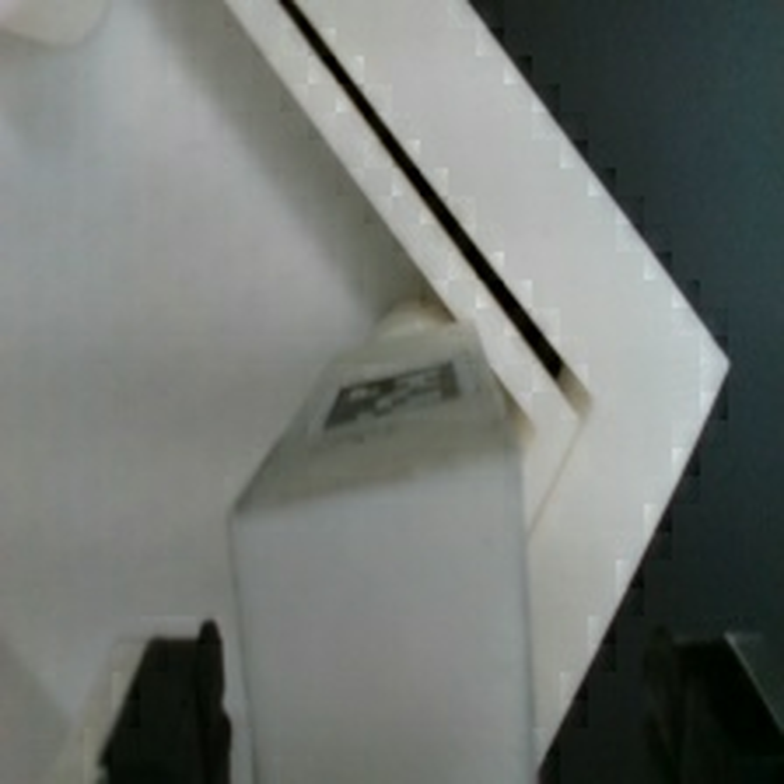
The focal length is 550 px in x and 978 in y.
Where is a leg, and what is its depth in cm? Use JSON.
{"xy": [393, 526], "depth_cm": 5.6}
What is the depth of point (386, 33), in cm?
11.4
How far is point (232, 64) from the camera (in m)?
0.14
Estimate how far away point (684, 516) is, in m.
0.15
